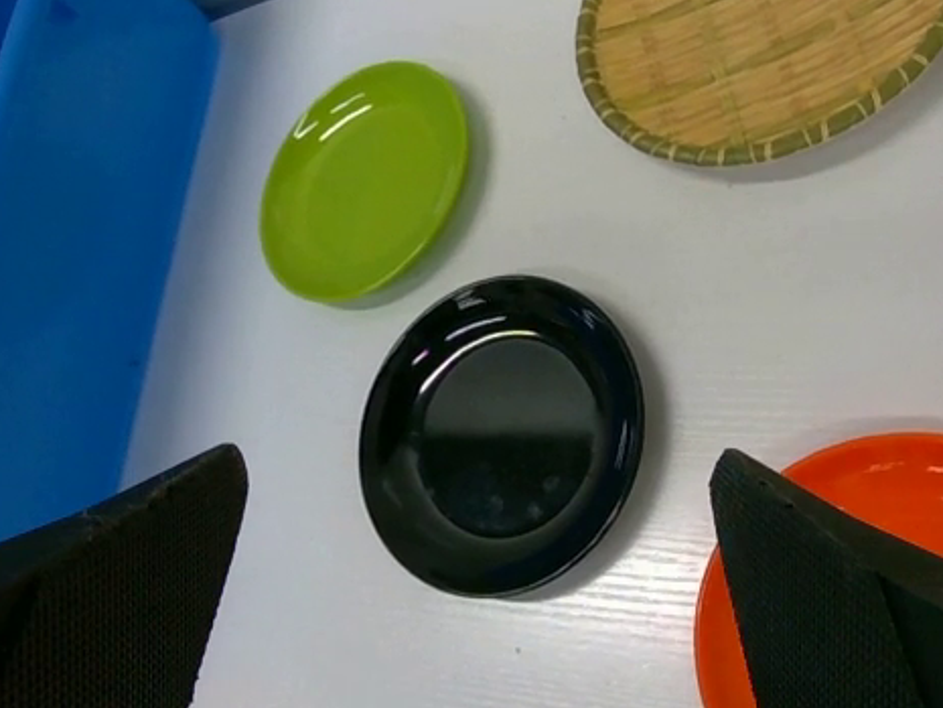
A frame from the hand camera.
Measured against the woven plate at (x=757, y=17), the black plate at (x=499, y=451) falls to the left in the image.
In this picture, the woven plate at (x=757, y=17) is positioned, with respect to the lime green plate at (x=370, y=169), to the right.
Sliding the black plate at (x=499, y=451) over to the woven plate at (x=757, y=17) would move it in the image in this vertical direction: up.
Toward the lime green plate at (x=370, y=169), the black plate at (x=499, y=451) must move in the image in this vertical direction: up.
